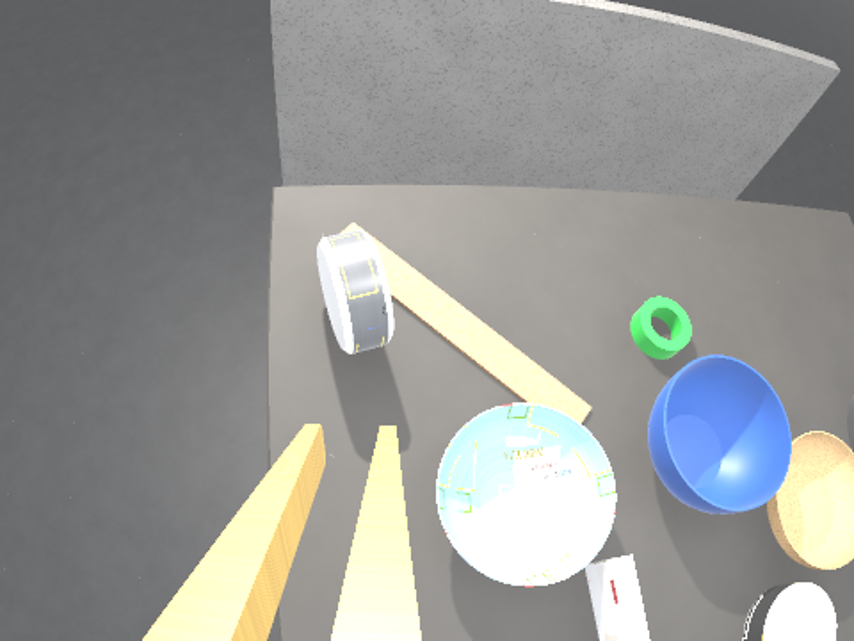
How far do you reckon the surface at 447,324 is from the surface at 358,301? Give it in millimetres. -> 104 millimeters
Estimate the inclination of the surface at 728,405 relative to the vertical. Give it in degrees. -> 35°
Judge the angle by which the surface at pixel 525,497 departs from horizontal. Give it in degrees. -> 0°
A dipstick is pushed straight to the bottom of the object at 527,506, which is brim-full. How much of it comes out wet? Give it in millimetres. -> 43 millimeters
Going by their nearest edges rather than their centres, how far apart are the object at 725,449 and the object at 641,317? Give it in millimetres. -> 30 millimeters
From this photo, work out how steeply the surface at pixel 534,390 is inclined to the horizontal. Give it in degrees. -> 1°
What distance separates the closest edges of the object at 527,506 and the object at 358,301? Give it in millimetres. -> 79 millimeters
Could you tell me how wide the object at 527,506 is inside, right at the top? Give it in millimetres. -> 122 millimeters
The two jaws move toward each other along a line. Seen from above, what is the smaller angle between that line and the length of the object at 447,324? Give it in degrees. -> 38°
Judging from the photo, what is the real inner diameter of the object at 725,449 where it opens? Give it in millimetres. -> 119 millimeters
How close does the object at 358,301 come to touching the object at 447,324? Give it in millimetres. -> 12 millimeters
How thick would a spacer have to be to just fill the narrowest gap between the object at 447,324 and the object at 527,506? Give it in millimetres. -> 29 millimeters
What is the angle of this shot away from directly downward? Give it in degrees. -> 28°
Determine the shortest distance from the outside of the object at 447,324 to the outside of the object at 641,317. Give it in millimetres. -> 77 millimeters
